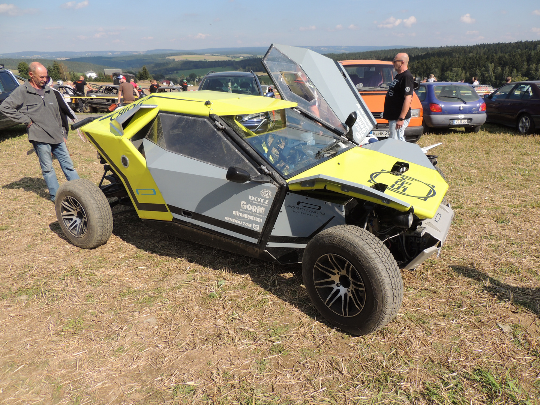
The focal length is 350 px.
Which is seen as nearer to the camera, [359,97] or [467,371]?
[467,371]

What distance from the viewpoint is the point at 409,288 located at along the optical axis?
128 inches

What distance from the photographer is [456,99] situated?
32.6ft

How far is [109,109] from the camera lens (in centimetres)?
459

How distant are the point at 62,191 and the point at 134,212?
115cm

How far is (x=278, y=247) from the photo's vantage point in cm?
303

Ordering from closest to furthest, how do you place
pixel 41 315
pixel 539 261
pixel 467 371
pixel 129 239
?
pixel 467 371, pixel 41 315, pixel 539 261, pixel 129 239

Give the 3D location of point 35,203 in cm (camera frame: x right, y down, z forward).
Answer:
(-370, 1, 550)

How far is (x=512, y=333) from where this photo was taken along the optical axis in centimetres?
268

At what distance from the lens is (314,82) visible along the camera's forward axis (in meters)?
4.26

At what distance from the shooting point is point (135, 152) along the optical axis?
346cm

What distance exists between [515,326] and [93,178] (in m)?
6.74

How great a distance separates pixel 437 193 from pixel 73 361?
3.00 meters

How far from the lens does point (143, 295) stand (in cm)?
323

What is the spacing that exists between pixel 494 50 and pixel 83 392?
287ft

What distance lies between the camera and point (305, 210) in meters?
2.94

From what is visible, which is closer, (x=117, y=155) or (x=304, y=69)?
(x=117, y=155)

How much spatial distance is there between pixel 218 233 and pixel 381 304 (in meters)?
1.57

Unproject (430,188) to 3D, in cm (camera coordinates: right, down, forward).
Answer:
(132, -12, 286)

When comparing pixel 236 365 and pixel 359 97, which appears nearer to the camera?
pixel 236 365

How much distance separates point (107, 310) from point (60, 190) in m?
1.73

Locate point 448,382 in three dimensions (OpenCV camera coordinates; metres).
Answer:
(1.17, 1.18, 2.27)

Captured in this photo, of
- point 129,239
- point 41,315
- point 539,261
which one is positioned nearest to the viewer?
point 41,315
